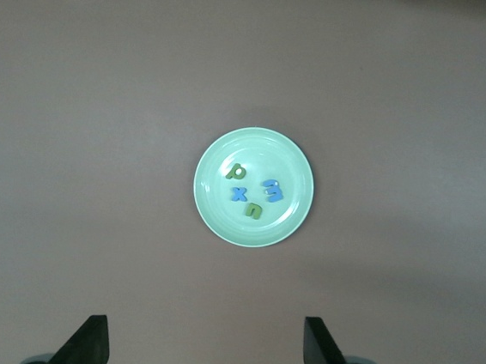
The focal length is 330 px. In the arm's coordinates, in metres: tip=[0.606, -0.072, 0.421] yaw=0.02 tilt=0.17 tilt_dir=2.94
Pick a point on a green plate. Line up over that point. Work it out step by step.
Green plate: at (249, 233)
Going straight down, the gripper lands at: (261, 233)
Gap right in the picture ~ -0.020 m
Gap up in the picture ~ -0.002 m
Picture right, in the arm's axes = (cos(yaw), sin(yaw)) = (cos(0.02), sin(0.02)) = (1.000, 0.020)
Picture up, in the arm's axes = (-sin(yaw), cos(yaw)) = (-0.020, 1.000)
Move = gap right * picture right + gap up * picture up = -0.020 * (1.000, 0.020) + (-0.002) * (-0.020, 1.000) = (-0.020, -0.002) m
Goal = tip + move = (0.606, -0.072) + (-0.020, -0.002) = (0.586, -0.074) m
Distance to move = sqrt((-0.020)**2 + (-0.002)**2) = 0.02010 m
Lined up already (within 0.02 m)? 0.02010 >= 0.02, so no
